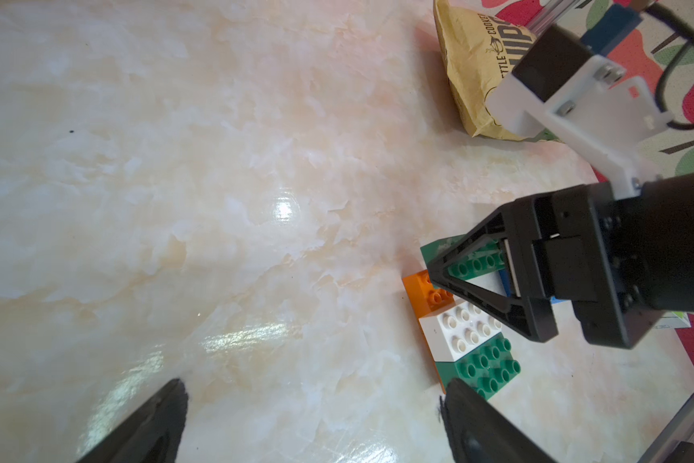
Input: Robot, how far forward along the gripper's axis is the green brick at (488, 367) from your fingertips? Tell me briefly.
Output: 7.4 centimeters or so.
Input: Is the green brick at (488, 367) positioned to the left or right of the gripper in this frame? Answer in a sentence.
Output: I'd say right.
